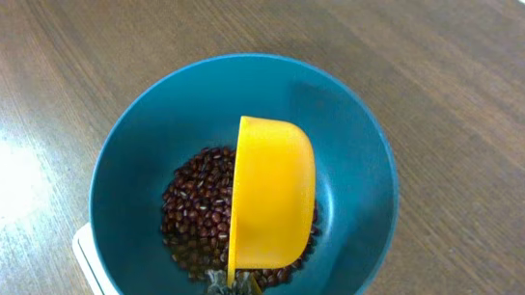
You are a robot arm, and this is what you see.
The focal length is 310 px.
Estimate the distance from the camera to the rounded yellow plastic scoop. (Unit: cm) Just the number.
10.3
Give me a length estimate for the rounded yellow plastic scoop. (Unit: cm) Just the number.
5.2
